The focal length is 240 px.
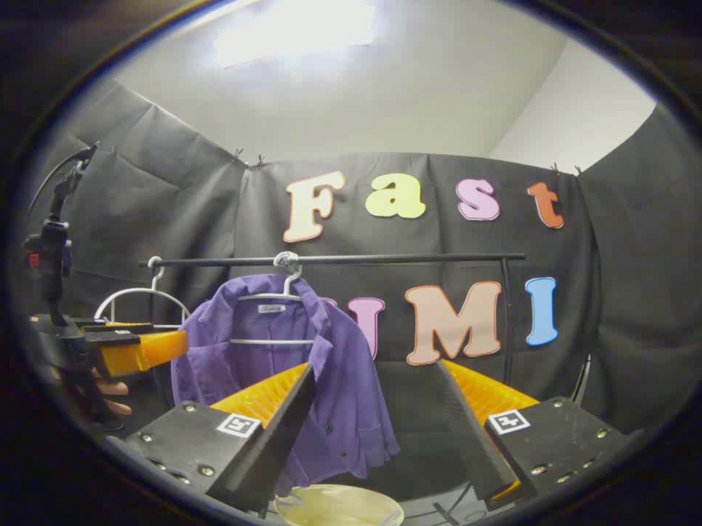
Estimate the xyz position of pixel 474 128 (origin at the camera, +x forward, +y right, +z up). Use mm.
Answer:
(1731, 1186, 1562)

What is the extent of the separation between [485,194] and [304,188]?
79.4 centimetres

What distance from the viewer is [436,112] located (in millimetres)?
1629

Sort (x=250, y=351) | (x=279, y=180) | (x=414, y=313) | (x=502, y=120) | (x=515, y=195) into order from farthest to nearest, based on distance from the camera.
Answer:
1. (x=502, y=120)
2. (x=279, y=180)
3. (x=515, y=195)
4. (x=414, y=313)
5. (x=250, y=351)

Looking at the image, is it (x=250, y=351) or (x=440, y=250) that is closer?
(x=250, y=351)

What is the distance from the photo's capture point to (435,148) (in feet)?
6.419

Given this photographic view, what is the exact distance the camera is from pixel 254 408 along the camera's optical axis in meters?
0.083

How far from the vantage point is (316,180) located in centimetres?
97.7

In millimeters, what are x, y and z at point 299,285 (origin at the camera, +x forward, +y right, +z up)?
(422, -96, -46)

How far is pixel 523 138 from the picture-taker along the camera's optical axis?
1.369 meters

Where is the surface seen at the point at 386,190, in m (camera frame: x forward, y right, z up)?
(0.913, 0.142, 0.342)

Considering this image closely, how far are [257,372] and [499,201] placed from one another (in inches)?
42.24

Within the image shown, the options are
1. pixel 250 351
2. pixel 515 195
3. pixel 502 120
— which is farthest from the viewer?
pixel 502 120

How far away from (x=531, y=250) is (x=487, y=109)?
181.8cm

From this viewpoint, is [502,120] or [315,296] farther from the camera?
[502,120]

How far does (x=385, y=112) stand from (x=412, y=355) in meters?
2.175

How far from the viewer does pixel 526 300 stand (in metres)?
0.660

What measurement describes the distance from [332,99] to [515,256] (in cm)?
205.0

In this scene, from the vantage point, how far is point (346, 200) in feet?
3.031

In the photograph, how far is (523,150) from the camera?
4.544ft

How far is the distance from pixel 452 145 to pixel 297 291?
7.926ft

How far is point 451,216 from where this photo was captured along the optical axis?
0.834 m

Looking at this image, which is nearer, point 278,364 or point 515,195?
point 278,364
